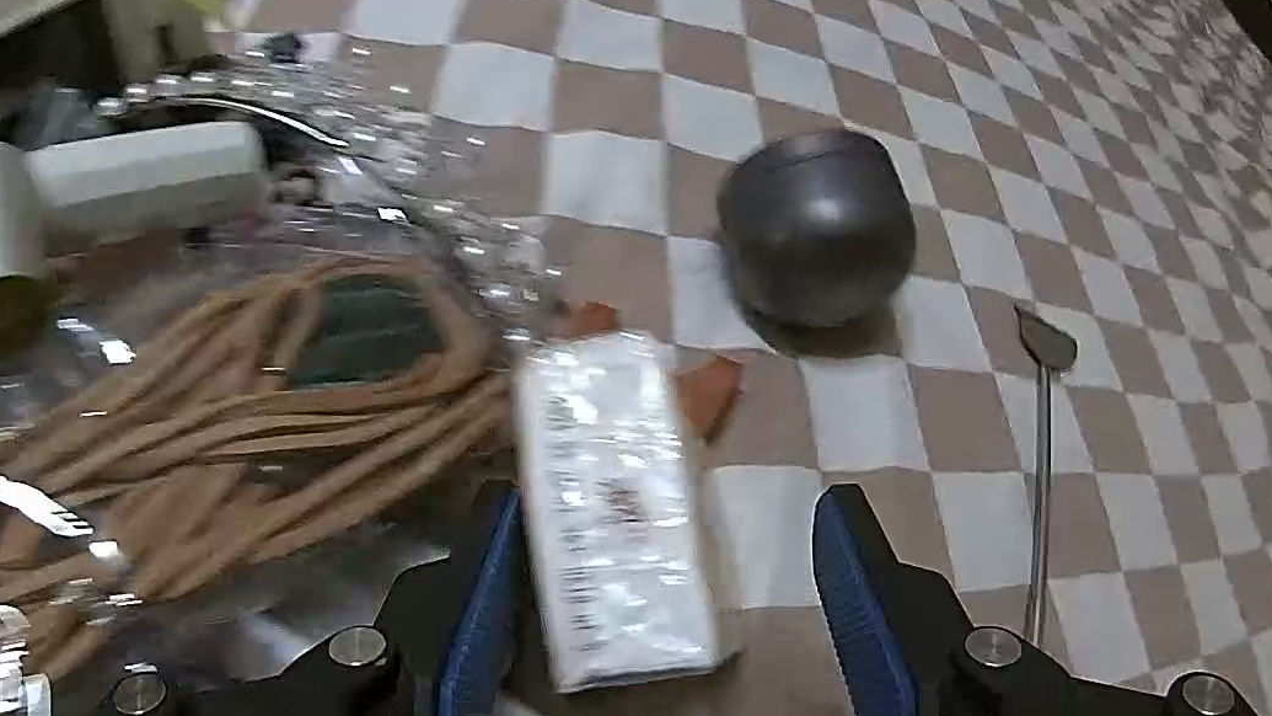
Is the smooth dark-grey ball's width under 0.1 metres? True or false?
true
How wide must the gripper open to fit around the glossy white packet, in metres? Round it.
0.03 metres
Which one is farther, camera-wise: the glossy white packet or the smooth dark-grey ball?
the smooth dark-grey ball
